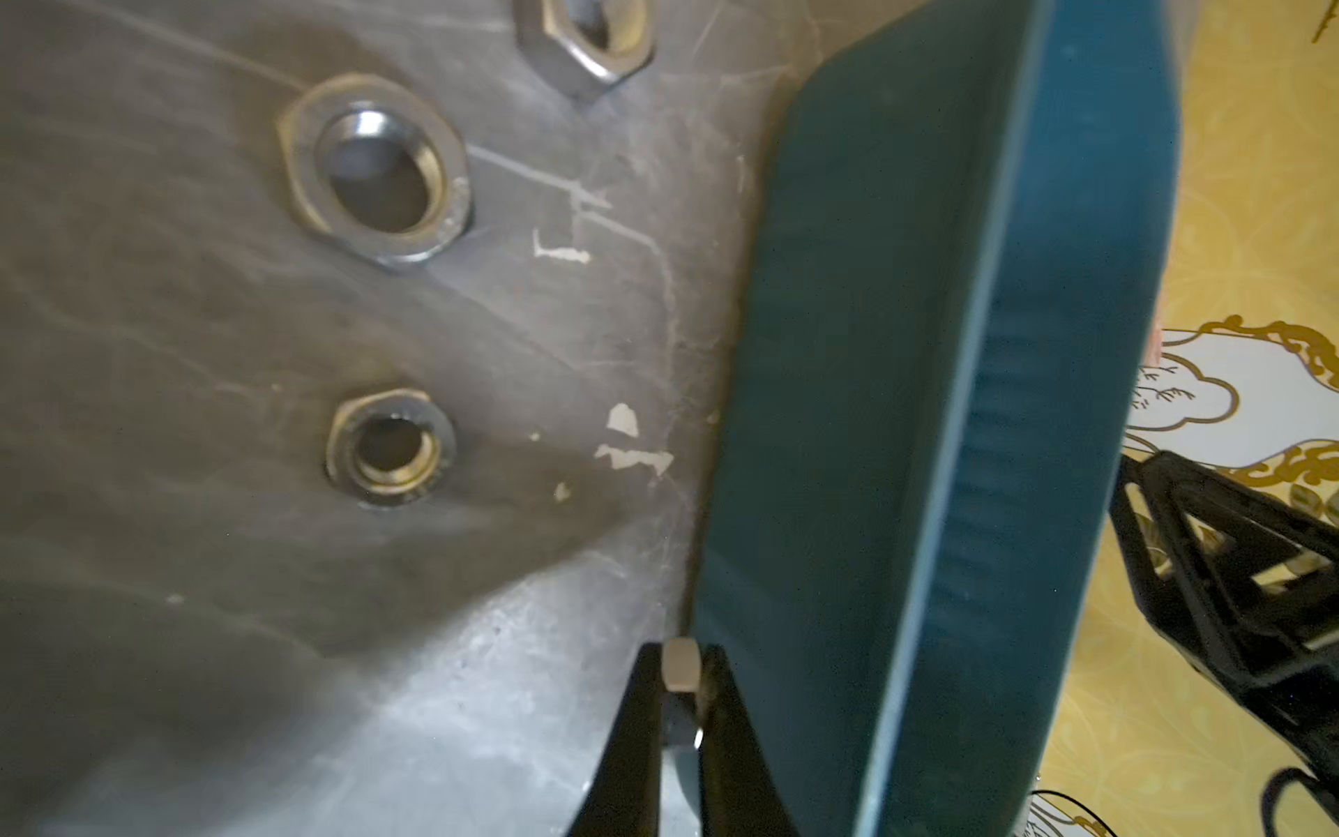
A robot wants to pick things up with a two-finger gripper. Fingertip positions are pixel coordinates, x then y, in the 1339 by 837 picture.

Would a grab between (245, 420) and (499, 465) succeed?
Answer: Yes

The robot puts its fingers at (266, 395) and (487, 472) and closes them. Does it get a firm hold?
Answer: Yes

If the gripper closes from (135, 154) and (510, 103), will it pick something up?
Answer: Yes

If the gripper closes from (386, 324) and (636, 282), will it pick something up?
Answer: No

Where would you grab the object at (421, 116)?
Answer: [[197, 40], [501, 278]]

